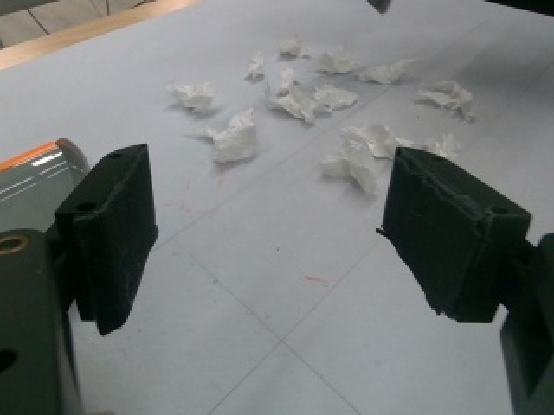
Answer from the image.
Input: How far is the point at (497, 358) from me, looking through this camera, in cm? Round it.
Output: ~19 centimeters
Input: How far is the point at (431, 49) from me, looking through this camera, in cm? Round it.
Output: ~42 centimeters
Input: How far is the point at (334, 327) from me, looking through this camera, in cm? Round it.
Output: ~20 centimeters
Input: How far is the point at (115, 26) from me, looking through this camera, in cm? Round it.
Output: ~48 centimeters
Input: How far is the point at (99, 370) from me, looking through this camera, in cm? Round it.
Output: ~17 centimeters
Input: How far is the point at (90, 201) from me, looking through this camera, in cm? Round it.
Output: ~8 centimeters
